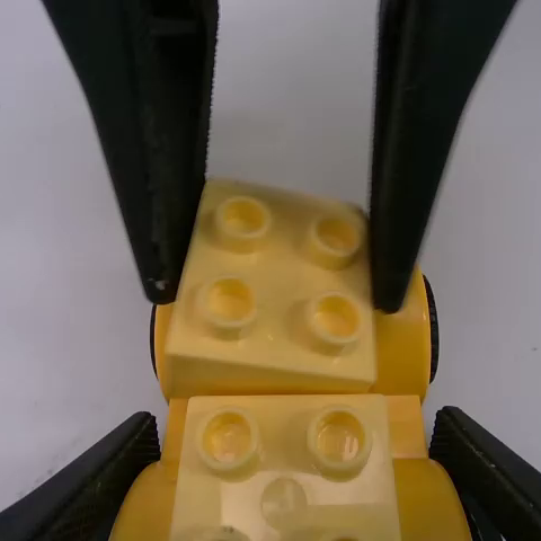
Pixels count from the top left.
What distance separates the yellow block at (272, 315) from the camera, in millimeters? 71
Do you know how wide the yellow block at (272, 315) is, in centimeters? 3.2
